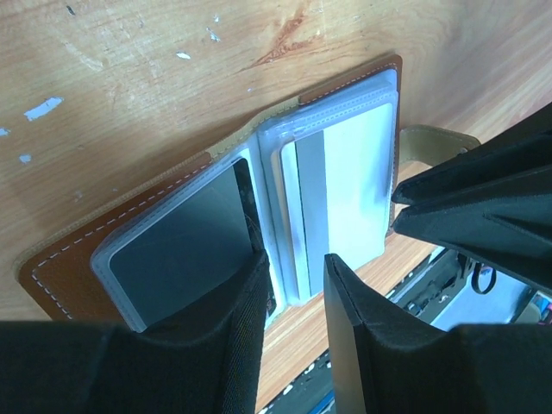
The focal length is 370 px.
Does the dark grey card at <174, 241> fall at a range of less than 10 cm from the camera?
No.

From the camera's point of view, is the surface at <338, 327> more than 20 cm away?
No.

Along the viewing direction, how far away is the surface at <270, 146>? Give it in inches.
5.1

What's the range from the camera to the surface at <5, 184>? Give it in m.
0.094

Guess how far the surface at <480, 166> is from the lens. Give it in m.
0.151

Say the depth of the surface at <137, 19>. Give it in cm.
9.6

